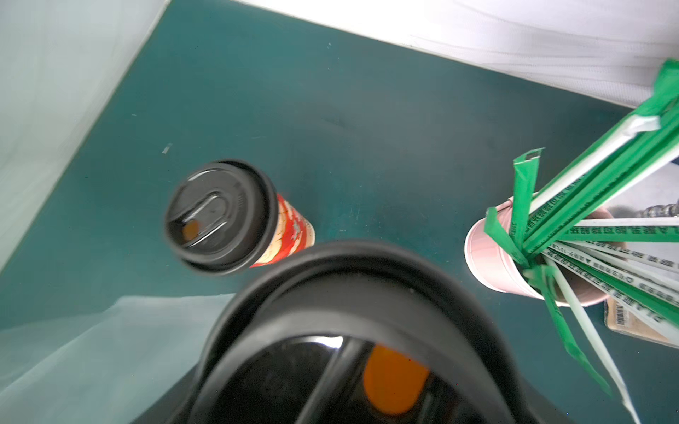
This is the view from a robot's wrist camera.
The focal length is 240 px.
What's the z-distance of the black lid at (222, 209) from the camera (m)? ~0.175 m
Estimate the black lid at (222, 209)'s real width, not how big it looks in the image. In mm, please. ~78 mm
